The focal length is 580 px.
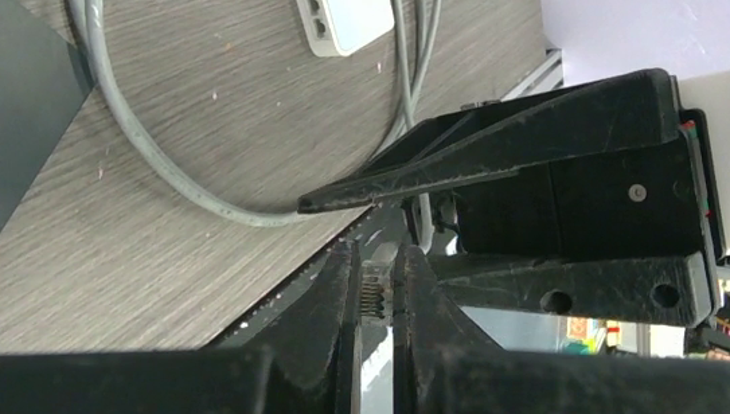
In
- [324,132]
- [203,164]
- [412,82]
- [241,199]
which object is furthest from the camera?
[412,82]

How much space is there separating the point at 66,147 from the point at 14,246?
0.156 ft

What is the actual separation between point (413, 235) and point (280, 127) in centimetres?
18.0

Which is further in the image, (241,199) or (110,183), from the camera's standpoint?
(241,199)

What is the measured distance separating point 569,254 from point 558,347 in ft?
2.370

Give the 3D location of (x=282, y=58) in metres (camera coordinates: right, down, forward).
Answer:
(-0.051, -0.093, 0.360)

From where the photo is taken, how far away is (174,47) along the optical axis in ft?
0.978

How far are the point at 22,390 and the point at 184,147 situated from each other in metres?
0.290

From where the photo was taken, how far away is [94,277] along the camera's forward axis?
279 mm

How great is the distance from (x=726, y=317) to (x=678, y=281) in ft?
4.368

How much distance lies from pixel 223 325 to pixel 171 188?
0.295ft

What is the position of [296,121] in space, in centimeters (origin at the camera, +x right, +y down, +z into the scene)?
(-4.4, -5.6, 37.7)

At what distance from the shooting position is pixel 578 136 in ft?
0.579

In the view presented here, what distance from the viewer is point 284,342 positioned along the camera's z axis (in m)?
0.081

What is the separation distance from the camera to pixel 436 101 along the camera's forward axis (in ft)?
1.689

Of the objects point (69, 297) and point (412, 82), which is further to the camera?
point (412, 82)

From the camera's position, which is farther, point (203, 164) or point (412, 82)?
point (412, 82)

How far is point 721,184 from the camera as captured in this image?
17.7 centimetres

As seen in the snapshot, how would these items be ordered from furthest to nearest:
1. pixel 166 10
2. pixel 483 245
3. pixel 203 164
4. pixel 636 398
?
pixel 203 164 → pixel 166 10 → pixel 483 245 → pixel 636 398

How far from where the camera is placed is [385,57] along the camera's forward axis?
0.447 m

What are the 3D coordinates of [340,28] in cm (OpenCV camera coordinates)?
(-1.5, -11.4, 36.6)

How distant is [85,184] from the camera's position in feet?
0.885

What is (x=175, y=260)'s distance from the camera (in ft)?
1.032
